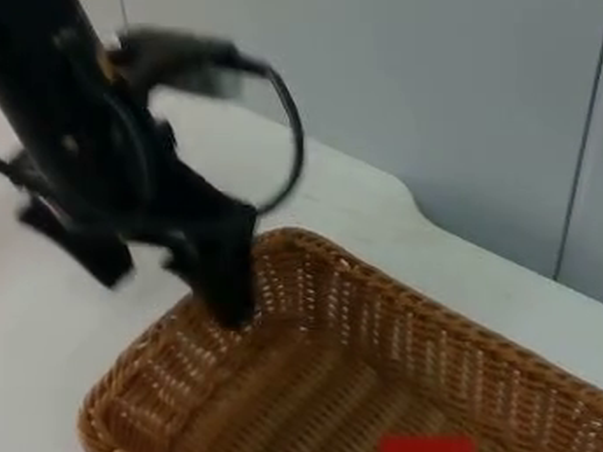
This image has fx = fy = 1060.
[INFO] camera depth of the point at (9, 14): 47.3 cm.
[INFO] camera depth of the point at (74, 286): 73.9 cm.
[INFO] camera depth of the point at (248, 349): 67.2 cm.
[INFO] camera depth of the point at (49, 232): 54.5 cm.
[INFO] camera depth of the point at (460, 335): 61.2 cm.
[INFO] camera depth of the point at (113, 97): 51.2 cm.
